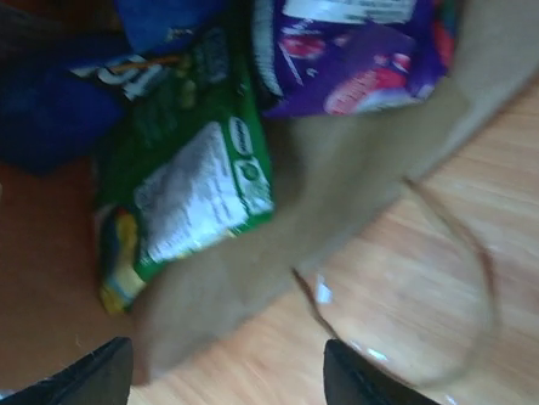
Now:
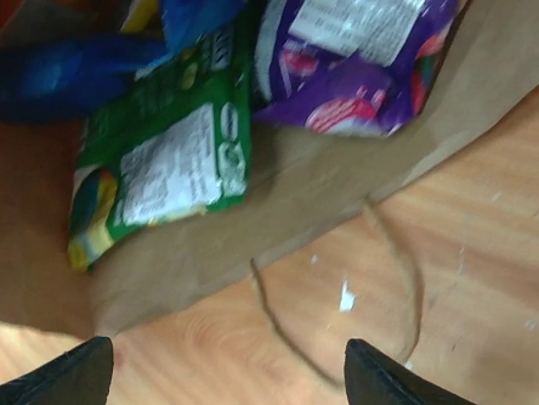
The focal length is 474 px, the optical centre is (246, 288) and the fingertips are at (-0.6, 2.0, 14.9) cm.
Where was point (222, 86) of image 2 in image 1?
[225, 99]
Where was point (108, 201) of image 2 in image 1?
[130, 240]
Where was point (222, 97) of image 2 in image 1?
[228, 111]
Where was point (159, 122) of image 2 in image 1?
[167, 149]
